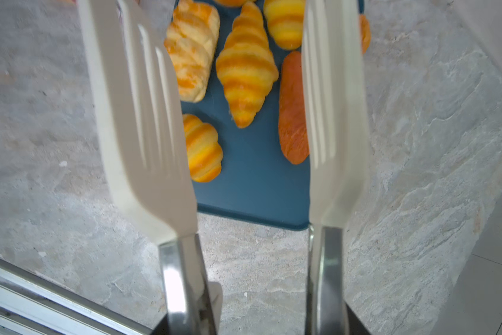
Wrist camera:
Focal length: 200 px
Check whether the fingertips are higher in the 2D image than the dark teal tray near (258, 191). no
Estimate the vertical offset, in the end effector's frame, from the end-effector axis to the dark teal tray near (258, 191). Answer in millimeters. 75 down
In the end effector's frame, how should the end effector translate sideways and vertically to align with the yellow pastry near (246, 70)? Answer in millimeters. 7 left, 82 up
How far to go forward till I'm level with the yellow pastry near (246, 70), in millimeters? 214
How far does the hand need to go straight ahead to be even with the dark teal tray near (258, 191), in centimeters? 20.0
